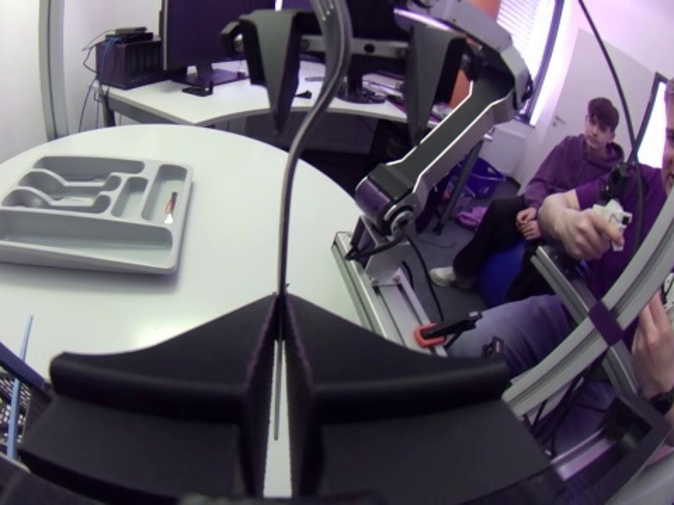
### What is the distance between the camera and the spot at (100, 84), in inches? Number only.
35.7

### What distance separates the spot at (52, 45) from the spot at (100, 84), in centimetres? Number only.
58.0

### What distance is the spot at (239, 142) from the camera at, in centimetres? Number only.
76.0

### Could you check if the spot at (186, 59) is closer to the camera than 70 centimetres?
no

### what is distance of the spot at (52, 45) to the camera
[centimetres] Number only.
42.1

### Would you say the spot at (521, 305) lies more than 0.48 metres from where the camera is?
yes

